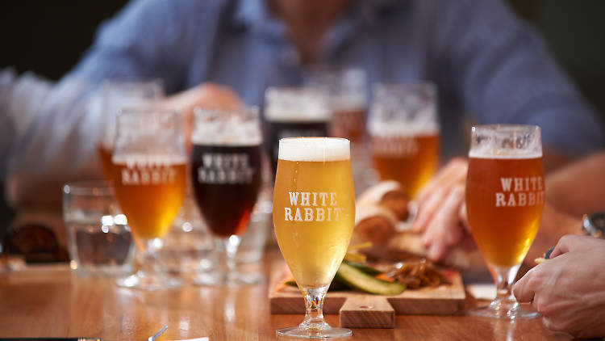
In this picture, how far from the camera is the wooden serving board?
approx. 1099 mm
Please report the distance between the lens and the glass of dark beer near (x=227, y=182).
approx. 1259 mm
How much is the distance from point (x=464, y=237) to the tall beer glass near (x=314, y=220)?
approx. 300 mm
What distance separates the glass of dark beer near (x=227, y=182) from the bread roll near (x=373, y=228)?
approx. 175 mm
From the camera's point of view, which is nearer: the tall beer glass near (x=314, y=220) or the bread roll near (x=373, y=228)?
the tall beer glass
how far behind point (x=302, y=234), depth-wise, is point (x=464, y=237)?
approx. 241 mm
